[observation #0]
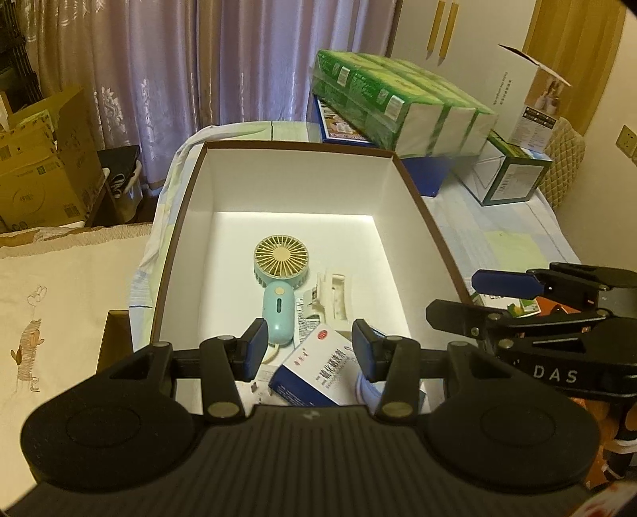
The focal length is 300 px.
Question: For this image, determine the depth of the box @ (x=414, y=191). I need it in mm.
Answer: ~317mm

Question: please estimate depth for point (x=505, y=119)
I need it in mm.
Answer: ~451mm

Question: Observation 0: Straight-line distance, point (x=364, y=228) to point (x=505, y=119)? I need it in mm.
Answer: ~381mm

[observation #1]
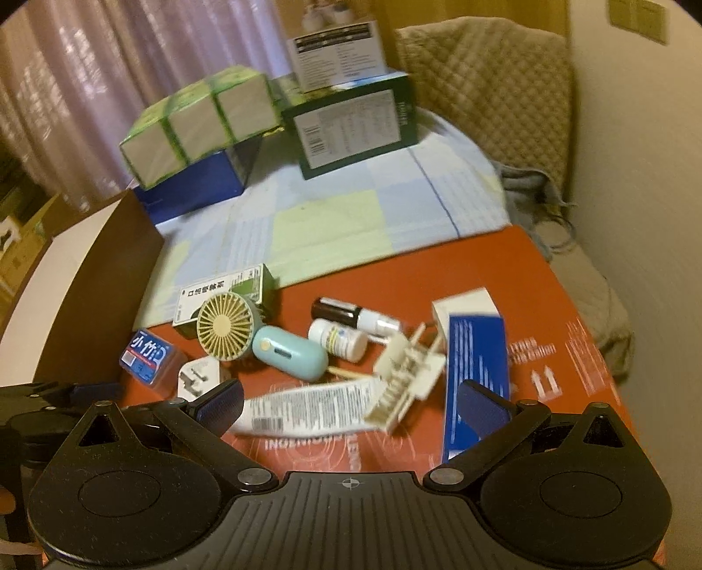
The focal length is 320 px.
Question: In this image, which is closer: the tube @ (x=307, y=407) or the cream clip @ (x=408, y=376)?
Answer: the cream clip

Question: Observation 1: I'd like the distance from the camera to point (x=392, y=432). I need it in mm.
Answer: ~239mm

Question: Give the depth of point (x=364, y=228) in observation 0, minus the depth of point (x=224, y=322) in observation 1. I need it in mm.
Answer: 148mm

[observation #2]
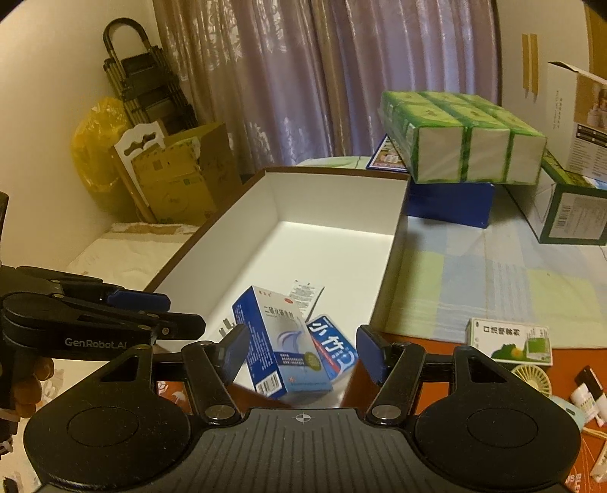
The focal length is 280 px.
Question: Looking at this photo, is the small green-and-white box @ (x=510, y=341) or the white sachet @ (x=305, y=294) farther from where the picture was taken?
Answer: the white sachet

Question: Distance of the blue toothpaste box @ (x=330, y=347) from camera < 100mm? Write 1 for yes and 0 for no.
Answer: 0

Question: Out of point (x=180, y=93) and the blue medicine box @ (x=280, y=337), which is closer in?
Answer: the blue medicine box @ (x=280, y=337)

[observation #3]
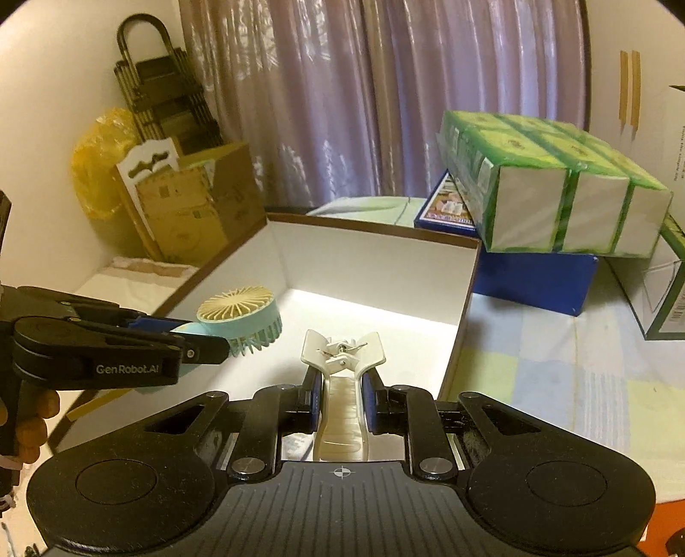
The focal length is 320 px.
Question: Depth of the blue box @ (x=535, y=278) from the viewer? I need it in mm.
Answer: ~321mm

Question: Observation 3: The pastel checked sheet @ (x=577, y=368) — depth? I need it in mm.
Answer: ~269mm

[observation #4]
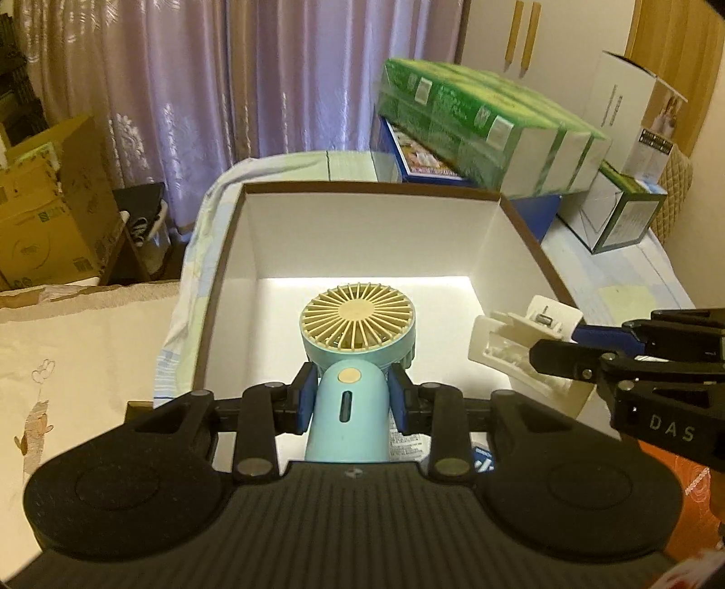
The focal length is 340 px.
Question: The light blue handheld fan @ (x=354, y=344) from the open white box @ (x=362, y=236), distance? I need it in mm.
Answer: ~192mm

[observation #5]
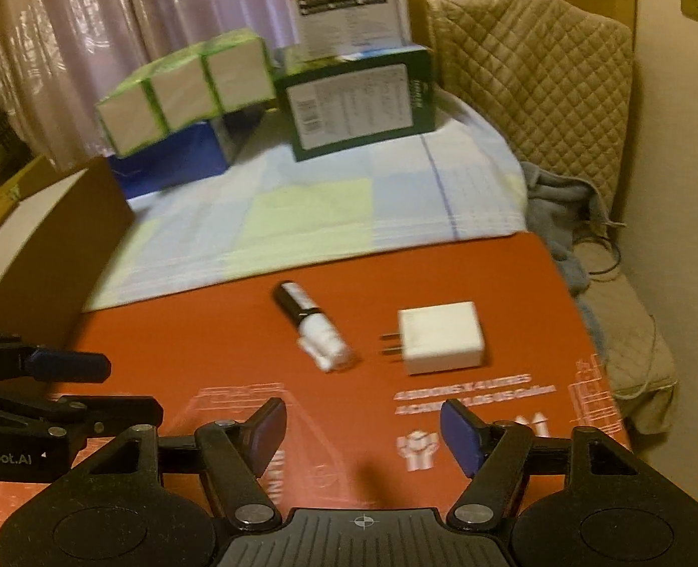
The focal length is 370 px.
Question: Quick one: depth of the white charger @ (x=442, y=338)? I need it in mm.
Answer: ~233mm

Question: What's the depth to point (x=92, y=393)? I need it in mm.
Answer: ~288mm

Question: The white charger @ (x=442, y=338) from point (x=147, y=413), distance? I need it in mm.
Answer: ~178mm

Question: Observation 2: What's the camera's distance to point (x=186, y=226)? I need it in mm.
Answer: ~1146mm

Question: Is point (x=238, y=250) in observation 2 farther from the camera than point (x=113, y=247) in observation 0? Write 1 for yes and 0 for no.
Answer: 0

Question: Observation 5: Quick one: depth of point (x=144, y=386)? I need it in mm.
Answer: ~283mm

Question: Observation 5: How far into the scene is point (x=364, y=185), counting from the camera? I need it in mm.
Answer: ~419mm

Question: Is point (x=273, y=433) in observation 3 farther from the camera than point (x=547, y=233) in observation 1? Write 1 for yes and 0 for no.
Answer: 0

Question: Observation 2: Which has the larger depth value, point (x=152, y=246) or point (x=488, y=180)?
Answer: point (x=152, y=246)

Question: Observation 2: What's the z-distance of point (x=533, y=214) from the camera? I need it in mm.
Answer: ~384mm

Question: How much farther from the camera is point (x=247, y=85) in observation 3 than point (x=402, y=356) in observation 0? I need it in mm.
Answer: 1221mm

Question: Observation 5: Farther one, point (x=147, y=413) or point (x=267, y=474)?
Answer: point (x=267, y=474)

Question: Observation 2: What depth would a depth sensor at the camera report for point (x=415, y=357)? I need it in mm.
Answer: ~82mm

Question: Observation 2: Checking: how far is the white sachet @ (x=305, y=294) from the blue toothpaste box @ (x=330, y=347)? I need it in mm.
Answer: ~111mm

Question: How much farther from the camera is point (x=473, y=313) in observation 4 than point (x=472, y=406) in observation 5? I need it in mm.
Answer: 123mm

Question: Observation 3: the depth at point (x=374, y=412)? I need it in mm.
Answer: ~94mm

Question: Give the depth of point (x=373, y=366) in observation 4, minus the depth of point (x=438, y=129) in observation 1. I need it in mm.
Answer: -354mm

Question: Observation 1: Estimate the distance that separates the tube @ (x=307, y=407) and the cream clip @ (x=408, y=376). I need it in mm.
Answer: ~90mm

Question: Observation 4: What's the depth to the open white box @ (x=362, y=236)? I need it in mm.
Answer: ~320mm

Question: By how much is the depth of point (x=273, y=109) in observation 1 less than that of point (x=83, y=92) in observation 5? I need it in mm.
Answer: 795mm

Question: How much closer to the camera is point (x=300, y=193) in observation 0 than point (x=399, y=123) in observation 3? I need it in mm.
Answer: 765mm

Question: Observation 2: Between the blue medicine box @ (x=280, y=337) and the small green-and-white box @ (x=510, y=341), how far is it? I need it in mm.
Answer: ~255mm

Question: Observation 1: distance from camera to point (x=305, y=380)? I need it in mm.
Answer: ~273mm

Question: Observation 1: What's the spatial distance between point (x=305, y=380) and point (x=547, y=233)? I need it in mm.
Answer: ~752mm

